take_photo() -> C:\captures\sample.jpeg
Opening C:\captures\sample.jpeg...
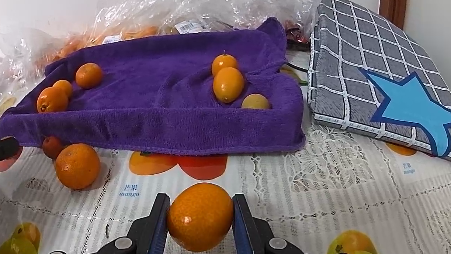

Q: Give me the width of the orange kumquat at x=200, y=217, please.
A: 3.0 centimetres
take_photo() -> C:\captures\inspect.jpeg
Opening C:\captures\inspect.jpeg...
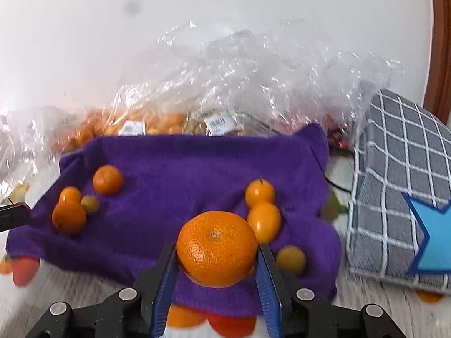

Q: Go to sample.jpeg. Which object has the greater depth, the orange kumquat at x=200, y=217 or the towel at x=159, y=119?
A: The towel is the more distant one.
